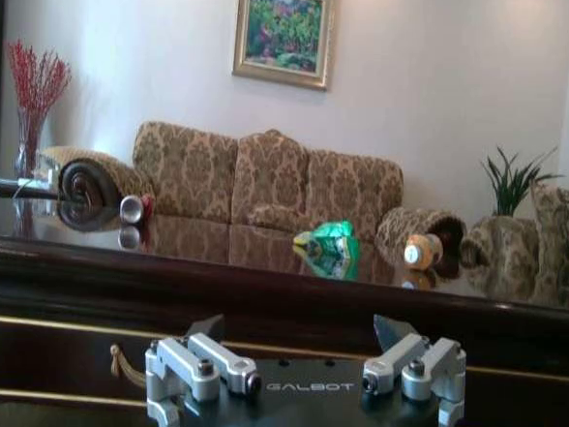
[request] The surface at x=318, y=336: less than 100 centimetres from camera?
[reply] yes
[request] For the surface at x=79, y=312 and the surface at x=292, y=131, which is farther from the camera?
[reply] the surface at x=292, y=131
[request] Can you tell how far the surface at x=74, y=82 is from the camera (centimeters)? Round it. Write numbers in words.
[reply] two hundred fifty-three centimetres
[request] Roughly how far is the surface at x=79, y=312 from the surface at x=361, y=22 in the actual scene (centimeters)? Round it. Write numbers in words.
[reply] two hundred seventy-eight centimetres
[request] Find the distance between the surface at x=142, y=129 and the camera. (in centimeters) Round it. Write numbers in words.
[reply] two hundred thirty-two centimetres
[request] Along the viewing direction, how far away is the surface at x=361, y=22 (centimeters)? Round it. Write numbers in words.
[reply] two hundred seventy-two centimetres
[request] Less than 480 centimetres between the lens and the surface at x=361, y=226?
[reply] yes
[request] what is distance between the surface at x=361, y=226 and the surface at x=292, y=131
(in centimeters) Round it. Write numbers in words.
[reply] eighty-six centimetres
